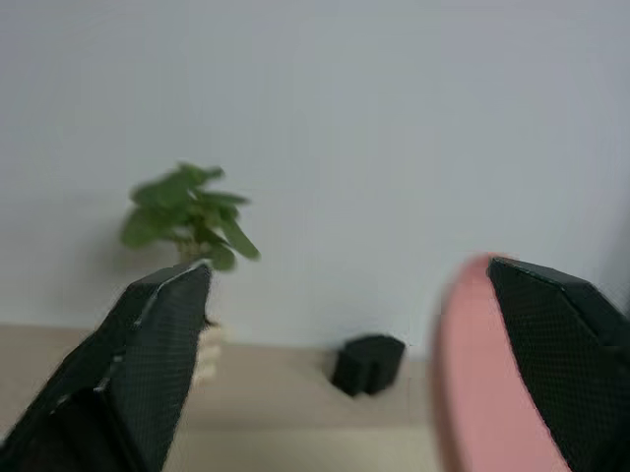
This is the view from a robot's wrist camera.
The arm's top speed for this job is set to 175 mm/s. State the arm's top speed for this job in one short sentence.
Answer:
The arm's top speed is 175 mm/s.
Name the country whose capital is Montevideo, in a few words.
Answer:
Uruguay
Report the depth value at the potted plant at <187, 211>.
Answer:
46.1 cm.
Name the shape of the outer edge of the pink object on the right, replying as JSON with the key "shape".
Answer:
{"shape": "curved"}
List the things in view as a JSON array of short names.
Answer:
["green plant", "black block", "pink object with a curved edge", "gripper fingers", "table", "wall"]
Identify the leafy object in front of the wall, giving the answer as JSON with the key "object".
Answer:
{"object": "plant"}
